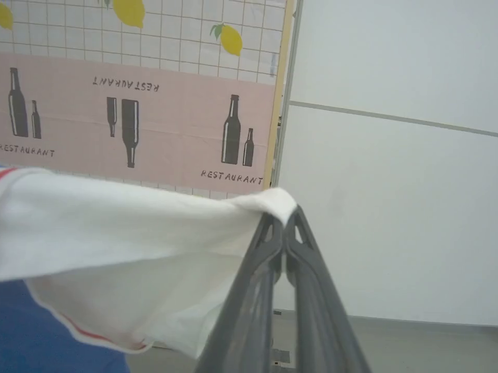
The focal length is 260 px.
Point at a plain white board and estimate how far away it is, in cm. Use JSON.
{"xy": [437, 203], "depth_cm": 75.8}
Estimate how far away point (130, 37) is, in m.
0.56
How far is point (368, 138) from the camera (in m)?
0.71
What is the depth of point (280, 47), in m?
0.57
